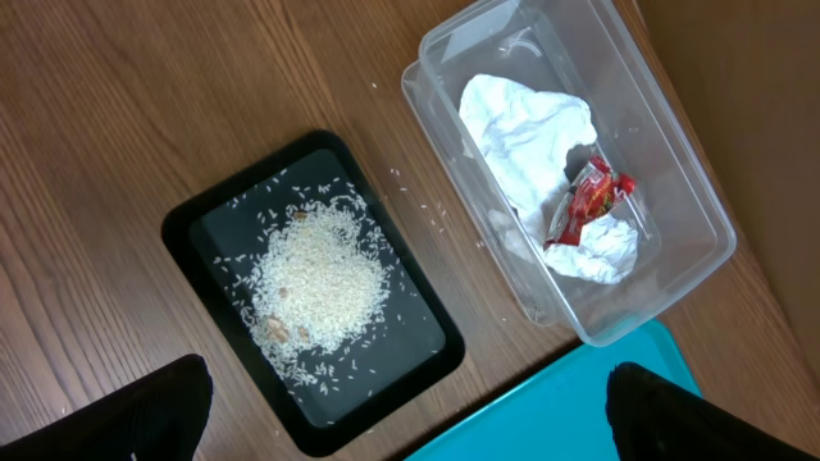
The arm's lateral step to align the jaws with the black tray at (212, 228) is 19.8 centimeters to the left.
Along the tool axis, the black tray at (212, 228) sits beyond the tool tip by 29.7 centimeters.
